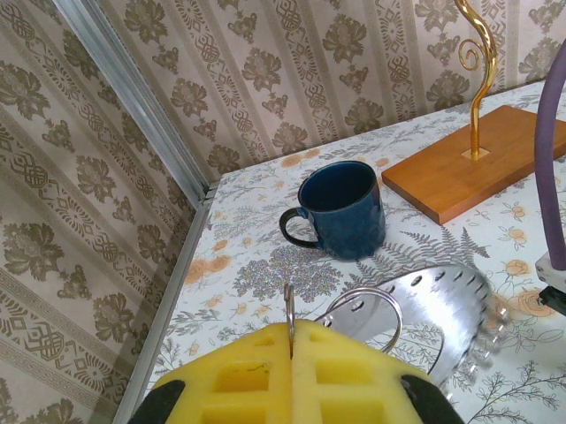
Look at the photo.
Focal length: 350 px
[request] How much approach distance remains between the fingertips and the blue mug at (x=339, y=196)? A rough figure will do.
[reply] approx. 32 cm
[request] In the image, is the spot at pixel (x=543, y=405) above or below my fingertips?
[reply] below
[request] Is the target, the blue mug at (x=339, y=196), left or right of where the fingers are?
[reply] right
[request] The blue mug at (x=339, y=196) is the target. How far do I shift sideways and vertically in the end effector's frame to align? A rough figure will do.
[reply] 6 cm right / 10 cm down
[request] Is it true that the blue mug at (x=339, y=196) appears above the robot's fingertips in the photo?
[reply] yes
